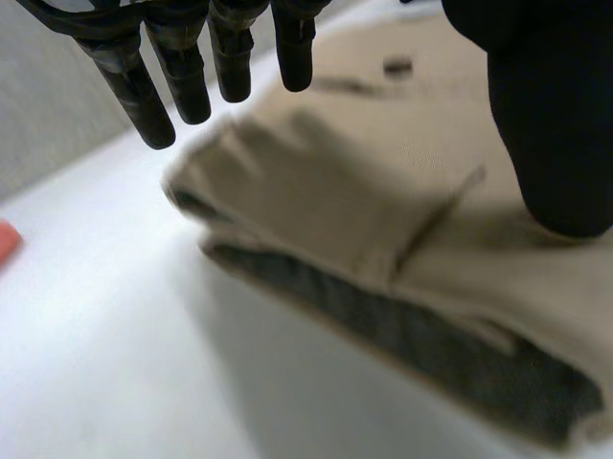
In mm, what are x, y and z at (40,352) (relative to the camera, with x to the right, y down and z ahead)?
(-159, 71, 221)

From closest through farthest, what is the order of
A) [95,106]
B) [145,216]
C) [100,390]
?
[100,390]
[145,216]
[95,106]

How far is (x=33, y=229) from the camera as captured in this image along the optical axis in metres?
0.396

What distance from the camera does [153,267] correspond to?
0.826ft

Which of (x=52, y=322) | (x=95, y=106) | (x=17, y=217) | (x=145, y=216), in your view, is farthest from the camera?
(x=95, y=106)

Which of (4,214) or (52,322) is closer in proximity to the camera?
(52,322)

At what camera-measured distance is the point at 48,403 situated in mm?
189

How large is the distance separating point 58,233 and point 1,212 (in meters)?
0.239

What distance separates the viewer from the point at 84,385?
0.190 m

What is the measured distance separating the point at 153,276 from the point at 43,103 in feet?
1.453

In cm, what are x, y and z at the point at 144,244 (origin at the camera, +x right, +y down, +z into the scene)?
(-12.2, 0.9, 28.0)

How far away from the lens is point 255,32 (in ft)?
2.164

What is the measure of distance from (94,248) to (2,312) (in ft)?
0.248

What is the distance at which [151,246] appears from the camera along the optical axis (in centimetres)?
27.4

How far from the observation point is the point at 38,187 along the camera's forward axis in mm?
549

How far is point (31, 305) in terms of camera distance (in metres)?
0.268

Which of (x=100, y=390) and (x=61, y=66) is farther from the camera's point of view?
(x=61, y=66)

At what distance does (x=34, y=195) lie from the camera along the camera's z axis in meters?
0.517

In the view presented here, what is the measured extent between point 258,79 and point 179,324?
46.8cm

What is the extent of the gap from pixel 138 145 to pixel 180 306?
1.269 ft

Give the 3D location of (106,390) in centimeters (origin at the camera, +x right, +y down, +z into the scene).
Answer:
(-9.9, 7.8, 18.4)

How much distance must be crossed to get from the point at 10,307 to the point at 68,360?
11.3 centimetres

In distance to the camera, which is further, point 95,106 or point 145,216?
point 95,106
